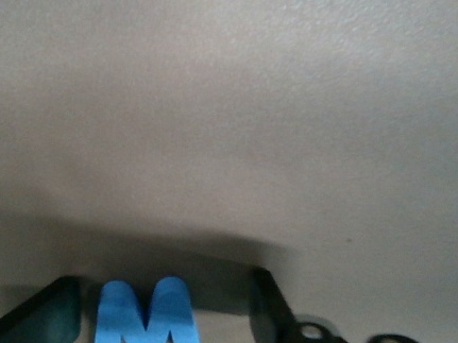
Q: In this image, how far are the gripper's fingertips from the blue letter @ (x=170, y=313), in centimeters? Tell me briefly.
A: Measured from the fingertips, the blue letter @ (x=170, y=313) is 3.6 cm away.
